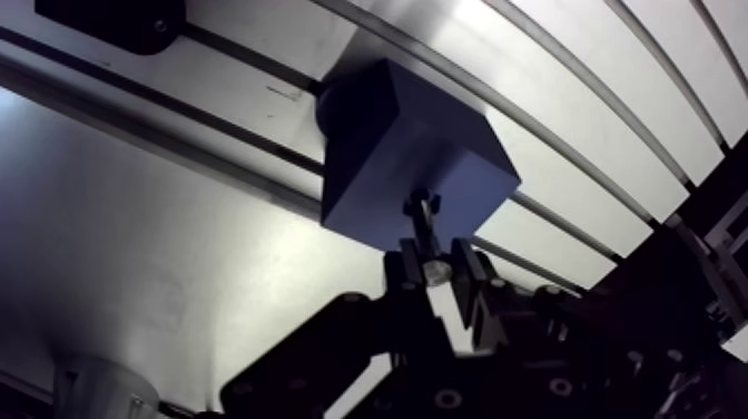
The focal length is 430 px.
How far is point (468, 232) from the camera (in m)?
0.221
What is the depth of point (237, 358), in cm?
40.5
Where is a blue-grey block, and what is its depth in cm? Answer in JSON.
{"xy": [411, 142], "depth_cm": 18.6}
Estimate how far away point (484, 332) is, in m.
0.132
